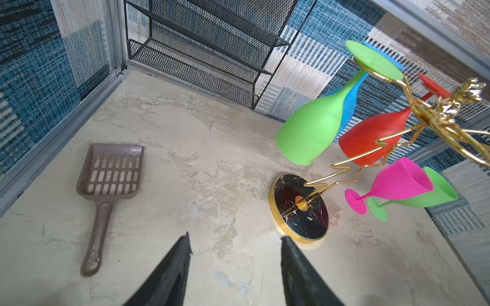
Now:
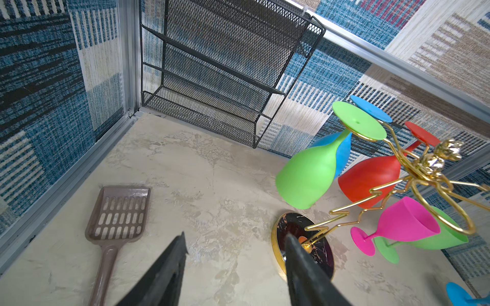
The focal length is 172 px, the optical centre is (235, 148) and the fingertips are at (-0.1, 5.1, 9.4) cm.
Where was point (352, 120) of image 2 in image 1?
[366, 60]
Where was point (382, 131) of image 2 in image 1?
[398, 72]
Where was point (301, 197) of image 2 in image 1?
[301, 152]
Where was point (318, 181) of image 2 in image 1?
[322, 134]
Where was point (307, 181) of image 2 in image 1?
[310, 133]
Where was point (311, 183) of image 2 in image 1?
[314, 136]
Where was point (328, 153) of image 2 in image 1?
[335, 103]
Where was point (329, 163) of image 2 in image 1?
[335, 113]
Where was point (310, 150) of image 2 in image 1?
[315, 101]
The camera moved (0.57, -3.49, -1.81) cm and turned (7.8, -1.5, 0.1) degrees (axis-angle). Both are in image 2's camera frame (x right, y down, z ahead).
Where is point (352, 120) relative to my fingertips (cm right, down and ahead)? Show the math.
Match in image 1: (366, 60)
Lens distortion: small, but non-square pixels can throw off triangulation
Depth by eye ~ 22.2 cm
Right of the camera ~ 15.2 cm
Down from the camera ~ -3.4 cm
Offset = (right, down, depth) - fingertips = (15.2, -3.4, 22.2) - (-0.1, 5.1, 9.4) = (15.3, -8.5, 12.8) cm
Between the fingers? no
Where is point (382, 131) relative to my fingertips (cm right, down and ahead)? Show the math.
Match in image 1: (398, 72)
Lens distortion: small, but non-square pixels can throw off triangulation
Depth by eye ~ 22.5 cm
Right of the camera ~ 19.4 cm
Down from the camera ~ -2.1 cm
Offset = (right, down, depth) - fingertips = (19.4, -2.1, 22.5) - (-0.1, 5.1, 9.4) = (19.5, -7.2, 13.1) cm
Between the fingers? no
